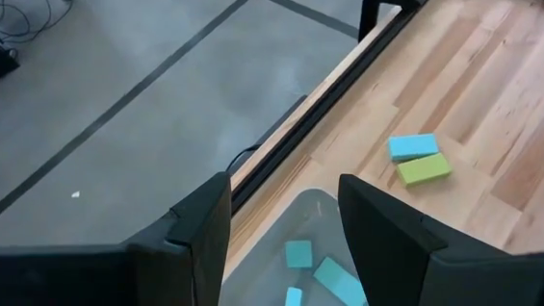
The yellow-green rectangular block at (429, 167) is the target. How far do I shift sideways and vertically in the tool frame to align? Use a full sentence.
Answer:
It's 8.0 inches to the right and 4.9 inches down in the gripper's frame.
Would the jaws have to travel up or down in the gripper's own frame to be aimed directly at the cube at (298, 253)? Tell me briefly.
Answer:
Move down.
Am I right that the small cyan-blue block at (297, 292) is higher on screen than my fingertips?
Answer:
No.
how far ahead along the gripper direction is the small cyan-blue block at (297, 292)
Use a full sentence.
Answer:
Projected onto the approach axis, the distance from the fingertips to the small cyan-blue block at (297, 292) comes to 5.9 inches.
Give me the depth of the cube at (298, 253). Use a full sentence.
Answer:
Relative to the camera, the cube at (298, 253) sits at a depth of 14.5 inches.
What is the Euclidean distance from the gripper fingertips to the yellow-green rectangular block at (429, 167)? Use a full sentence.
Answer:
Distance from the claw tips to the yellow-green rectangular block at (429, 167) is estimated at 14.3 inches.
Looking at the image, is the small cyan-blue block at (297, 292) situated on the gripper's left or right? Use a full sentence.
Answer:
To line up with the small cyan-blue block at (297, 292), the gripper must shift right.
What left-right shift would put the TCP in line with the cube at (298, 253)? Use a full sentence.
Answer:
Seen from the wrist camera, the cube at (298, 253) is offset from the fingertips by 1.1 inches to the right.
